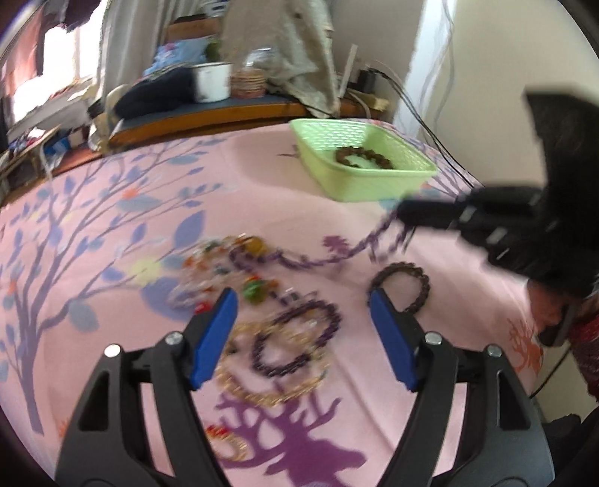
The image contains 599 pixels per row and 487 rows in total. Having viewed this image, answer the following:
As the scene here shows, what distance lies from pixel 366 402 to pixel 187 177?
11.98 inches

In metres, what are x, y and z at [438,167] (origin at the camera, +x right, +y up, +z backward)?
(0.283, 0.143, -0.406)

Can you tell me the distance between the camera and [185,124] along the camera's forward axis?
364 millimetres

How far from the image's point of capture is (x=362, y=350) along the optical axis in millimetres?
145

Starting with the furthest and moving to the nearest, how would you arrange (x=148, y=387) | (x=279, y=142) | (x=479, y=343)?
(x=279, y=142) > (x=479, y=343) > (x=148, y=387)

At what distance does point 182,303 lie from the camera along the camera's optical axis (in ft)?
0.490

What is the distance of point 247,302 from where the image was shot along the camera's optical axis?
0.160 meters

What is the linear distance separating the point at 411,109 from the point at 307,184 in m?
0.495

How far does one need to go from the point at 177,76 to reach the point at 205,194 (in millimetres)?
315

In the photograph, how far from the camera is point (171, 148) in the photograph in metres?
0.322

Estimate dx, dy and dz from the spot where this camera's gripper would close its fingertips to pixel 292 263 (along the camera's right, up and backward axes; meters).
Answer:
(-0.008, 0.012, -0.061)

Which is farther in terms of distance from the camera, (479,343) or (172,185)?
(172,185)

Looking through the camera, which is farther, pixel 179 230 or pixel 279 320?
pixel 179 230

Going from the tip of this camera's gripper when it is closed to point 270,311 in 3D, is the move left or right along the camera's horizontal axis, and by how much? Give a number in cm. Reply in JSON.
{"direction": "left", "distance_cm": 2.3}

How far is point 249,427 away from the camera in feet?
0.324

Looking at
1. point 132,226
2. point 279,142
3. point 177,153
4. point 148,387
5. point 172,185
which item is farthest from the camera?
point 279,142

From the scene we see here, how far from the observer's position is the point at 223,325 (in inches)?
3.54

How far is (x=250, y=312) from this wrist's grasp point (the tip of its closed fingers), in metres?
0.049

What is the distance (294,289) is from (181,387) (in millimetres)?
128

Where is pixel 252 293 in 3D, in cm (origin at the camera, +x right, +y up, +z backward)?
(-3.5, -4.1, -15.7)

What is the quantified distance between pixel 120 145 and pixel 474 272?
23.28 inches

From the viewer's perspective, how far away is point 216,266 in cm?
17.6

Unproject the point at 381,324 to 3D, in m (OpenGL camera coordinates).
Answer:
(0.036, -0.040, -0.095)

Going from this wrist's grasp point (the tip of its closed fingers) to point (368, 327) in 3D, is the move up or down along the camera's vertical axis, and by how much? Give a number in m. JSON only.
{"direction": "down", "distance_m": 0.033}

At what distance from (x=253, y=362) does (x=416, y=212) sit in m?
0.143

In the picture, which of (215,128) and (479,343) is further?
(215,128)

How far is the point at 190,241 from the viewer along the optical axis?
19.2 cm
